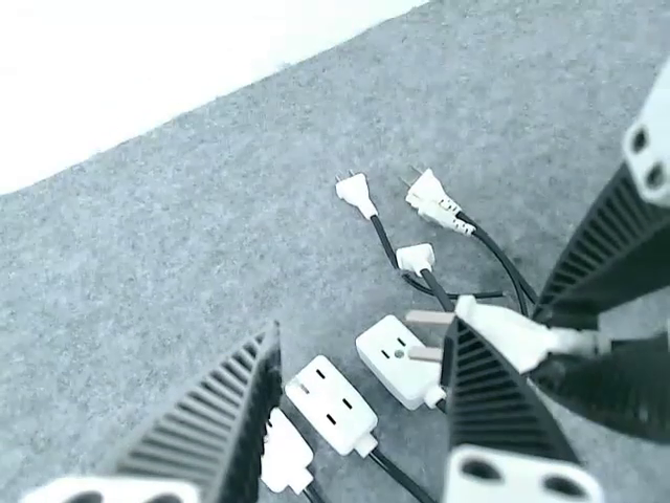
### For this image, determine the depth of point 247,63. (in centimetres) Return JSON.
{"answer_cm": 44.7}

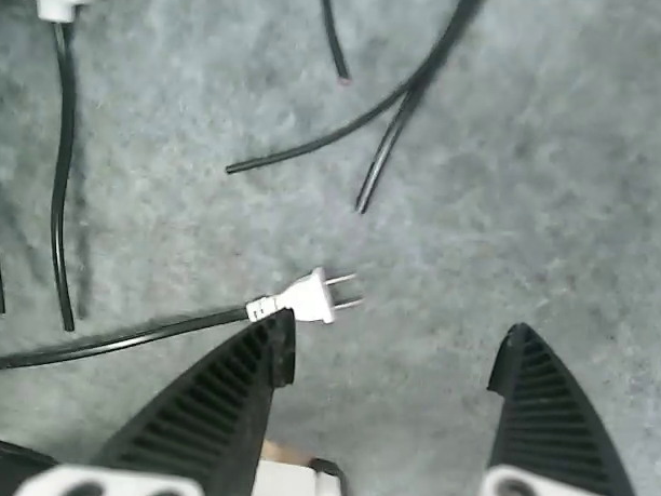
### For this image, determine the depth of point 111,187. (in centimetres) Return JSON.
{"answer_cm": 20.6}

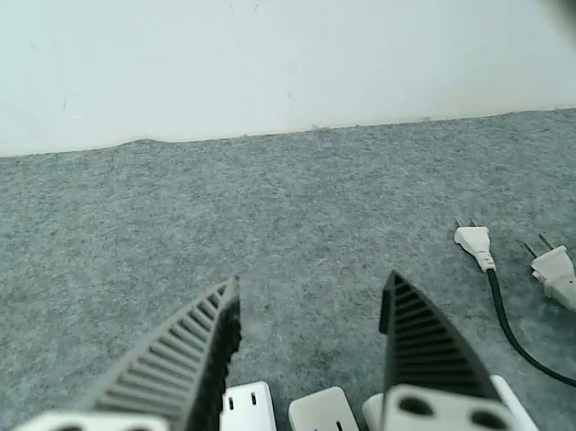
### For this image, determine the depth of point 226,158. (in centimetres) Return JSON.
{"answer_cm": 40.7}

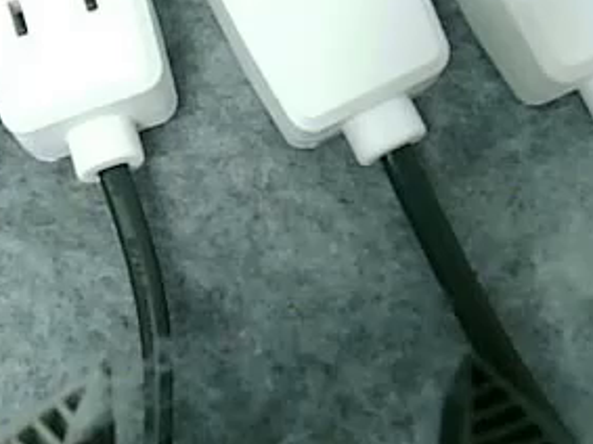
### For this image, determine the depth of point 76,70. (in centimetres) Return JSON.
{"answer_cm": 14.8}

